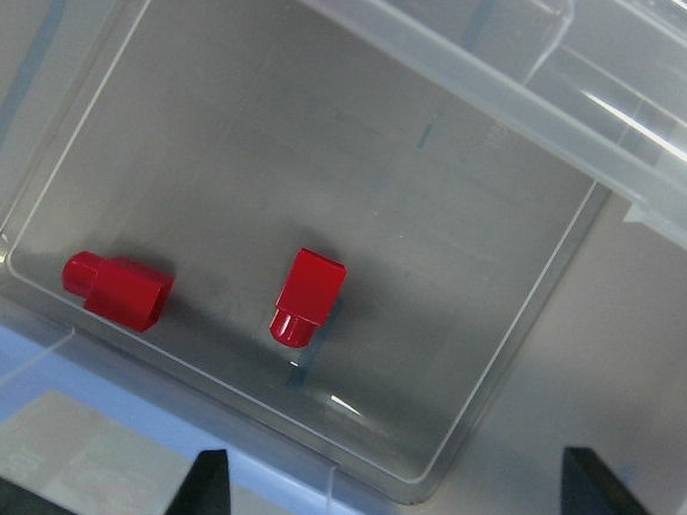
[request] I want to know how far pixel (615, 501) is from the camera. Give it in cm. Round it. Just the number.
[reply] 12
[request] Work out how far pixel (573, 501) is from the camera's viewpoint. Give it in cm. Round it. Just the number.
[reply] 14
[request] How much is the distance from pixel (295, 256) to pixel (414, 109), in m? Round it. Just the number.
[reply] 0.12
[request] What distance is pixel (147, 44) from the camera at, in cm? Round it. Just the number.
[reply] 34
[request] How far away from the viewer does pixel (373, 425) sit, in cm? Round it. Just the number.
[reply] 37
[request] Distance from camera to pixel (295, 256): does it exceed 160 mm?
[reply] yes
